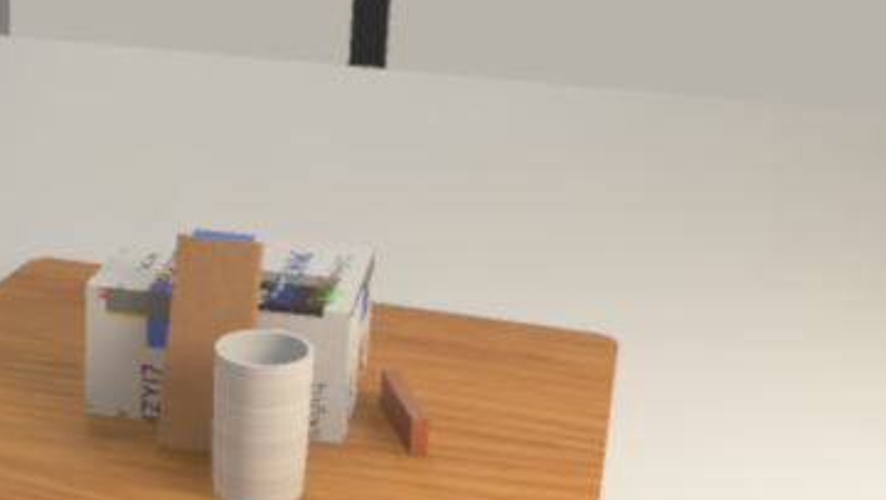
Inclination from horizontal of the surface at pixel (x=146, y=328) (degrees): 90
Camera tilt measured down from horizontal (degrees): 18
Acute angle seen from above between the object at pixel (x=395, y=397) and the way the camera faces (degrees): 18
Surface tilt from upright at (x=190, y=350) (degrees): 19
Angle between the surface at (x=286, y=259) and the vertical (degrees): 90
